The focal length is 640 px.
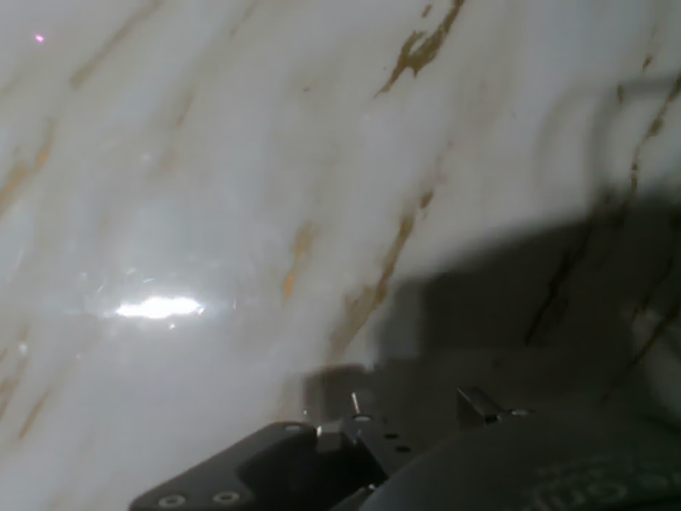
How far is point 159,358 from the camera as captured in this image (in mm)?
332

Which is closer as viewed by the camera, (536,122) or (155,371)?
(155,371)

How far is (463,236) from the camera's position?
1.164 ft

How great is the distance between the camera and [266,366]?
0.338 m

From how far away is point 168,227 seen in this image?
0.336 metres

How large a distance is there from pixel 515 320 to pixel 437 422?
70 millimetres

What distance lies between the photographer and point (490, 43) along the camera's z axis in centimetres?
36.2

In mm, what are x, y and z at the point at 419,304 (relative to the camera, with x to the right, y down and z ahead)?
(43, 27, 350)

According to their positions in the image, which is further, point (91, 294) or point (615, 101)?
point (615, 101)

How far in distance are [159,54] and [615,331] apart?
0.951ft

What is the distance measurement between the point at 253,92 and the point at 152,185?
2.89 inches

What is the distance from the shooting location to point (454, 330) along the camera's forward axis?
13.84 inches

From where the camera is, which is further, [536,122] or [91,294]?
[536,122]

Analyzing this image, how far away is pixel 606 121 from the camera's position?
0.368 m

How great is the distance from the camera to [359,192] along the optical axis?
0.350m

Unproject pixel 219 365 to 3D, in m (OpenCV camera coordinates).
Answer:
(-0.064, 0.058, 0.336)

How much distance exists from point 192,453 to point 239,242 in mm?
113

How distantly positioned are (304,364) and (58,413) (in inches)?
5.06

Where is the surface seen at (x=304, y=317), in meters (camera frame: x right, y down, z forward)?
(-0.019, 0.033, 0.342)

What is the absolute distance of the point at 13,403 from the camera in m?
0.322
